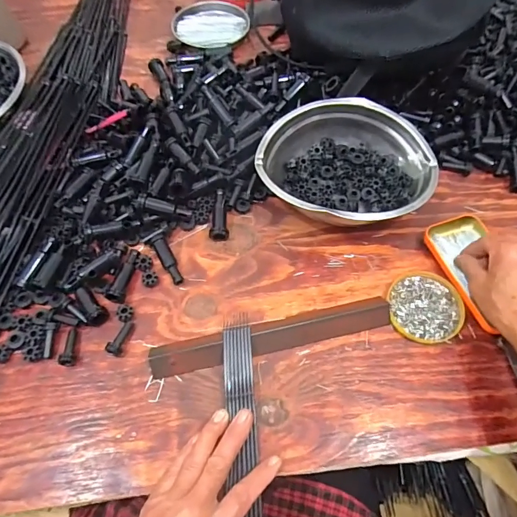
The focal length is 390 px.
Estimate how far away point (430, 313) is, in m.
0.444
